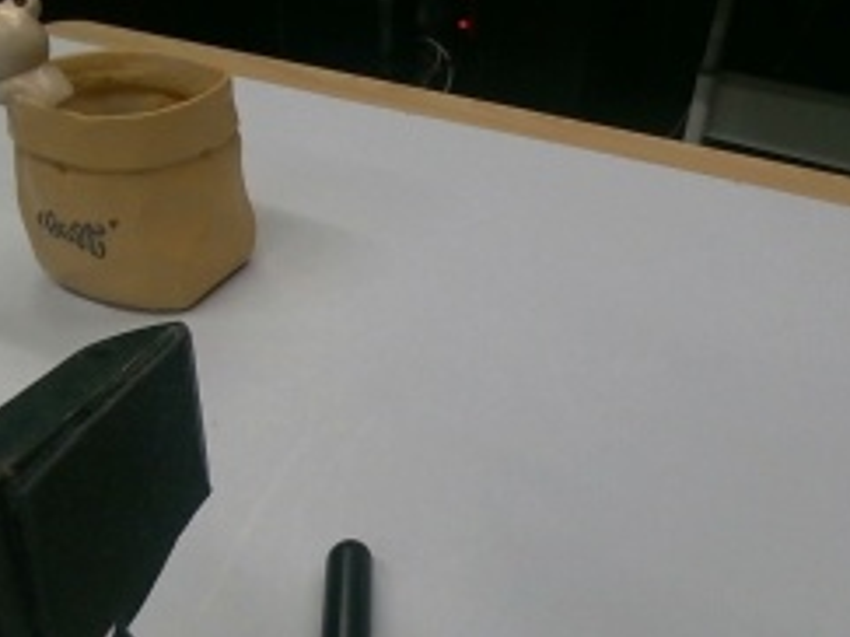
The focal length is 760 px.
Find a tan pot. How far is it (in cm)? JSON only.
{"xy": [134, 204], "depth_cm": 25.8}
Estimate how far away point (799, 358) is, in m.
0.281
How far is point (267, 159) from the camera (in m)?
0.403
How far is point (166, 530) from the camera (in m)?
0.081
